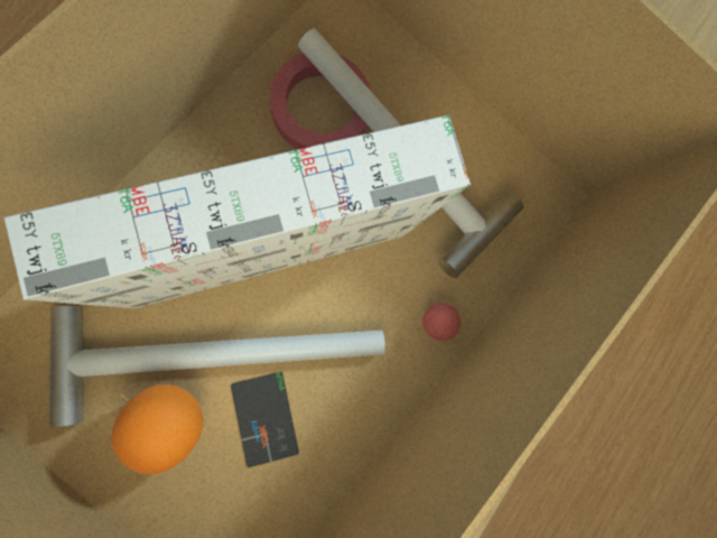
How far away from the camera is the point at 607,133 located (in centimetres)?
47.0

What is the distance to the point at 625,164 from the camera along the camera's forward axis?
1.591ft

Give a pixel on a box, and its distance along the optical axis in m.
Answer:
(236,219), 0.304 m

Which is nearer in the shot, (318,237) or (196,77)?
(318,237)

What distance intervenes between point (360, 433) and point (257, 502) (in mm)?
122

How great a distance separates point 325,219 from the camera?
1.024 feet

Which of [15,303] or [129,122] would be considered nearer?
[129,122]

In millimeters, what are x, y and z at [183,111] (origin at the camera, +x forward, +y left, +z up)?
(497, 181, 163)

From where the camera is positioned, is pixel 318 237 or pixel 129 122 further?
pixel 129 122

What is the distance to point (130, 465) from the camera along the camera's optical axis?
0.410 meters

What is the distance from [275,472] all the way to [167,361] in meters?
0.155

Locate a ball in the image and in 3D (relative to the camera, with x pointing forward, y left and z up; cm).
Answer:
[441,322], at (48.6, -8.4, -5.4)

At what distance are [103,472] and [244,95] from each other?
0.409 m

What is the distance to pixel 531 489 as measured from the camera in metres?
1.358

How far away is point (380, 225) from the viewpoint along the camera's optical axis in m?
0.400

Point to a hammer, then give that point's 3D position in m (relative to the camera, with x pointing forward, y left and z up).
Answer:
(176,356), at (0.461, 0.175, -0.084)

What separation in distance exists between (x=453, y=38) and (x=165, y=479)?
1.771 feet

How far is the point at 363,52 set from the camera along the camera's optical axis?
0.547 m

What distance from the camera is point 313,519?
48.6 cm

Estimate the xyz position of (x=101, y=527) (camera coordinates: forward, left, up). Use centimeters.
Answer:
(44.3, 23.7, -23.8)
